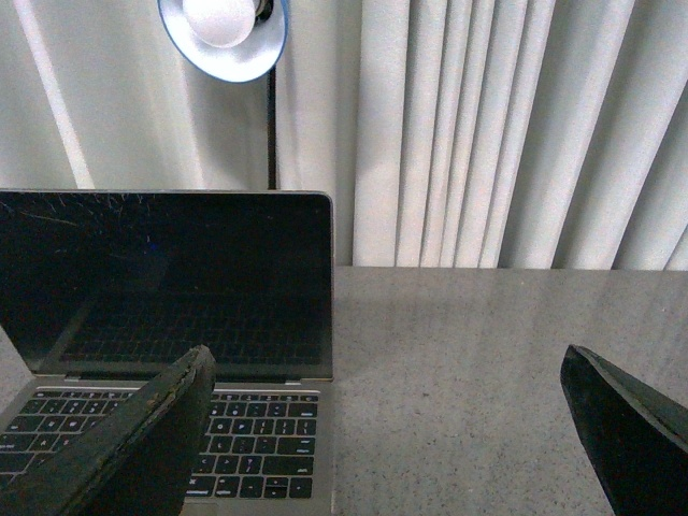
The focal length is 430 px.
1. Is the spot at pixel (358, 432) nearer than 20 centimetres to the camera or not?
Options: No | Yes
No
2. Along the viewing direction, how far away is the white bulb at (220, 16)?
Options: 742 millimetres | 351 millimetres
351 millimetres
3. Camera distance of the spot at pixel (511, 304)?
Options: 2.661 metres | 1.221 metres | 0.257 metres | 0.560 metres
0.560 metres
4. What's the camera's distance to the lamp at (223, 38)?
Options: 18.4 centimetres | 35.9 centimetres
35.9 centimetres
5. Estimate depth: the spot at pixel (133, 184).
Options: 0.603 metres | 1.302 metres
0.603 metres
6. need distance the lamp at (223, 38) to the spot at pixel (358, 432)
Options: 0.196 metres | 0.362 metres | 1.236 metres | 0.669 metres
0.362 metres
